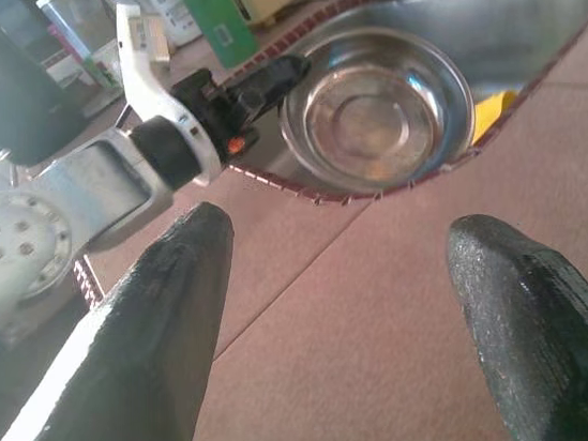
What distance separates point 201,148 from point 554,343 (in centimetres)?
23.1

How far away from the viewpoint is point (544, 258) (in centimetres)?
7.0

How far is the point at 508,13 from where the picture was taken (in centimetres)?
42.4

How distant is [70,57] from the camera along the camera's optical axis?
0.95 meters

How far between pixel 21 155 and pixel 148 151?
611 mm

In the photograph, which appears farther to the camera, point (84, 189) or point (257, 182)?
point (257, 182)

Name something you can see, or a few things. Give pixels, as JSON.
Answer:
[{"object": "bowl", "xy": [375, 121]}]

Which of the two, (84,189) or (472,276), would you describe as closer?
(472,276)

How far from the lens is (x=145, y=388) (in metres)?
0.06

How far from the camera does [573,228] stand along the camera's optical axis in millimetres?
177

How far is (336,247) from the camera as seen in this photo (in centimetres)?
24.0

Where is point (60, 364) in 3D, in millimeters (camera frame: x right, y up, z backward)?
(-31, -19, -59)

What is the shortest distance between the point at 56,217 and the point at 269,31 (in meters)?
0.52

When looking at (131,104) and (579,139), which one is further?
(131,104)

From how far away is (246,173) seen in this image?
354mm

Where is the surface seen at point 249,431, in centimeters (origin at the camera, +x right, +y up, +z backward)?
(-1.9, -9.0, -18.6)

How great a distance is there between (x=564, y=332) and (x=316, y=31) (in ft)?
2.03

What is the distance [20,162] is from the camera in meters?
0.74
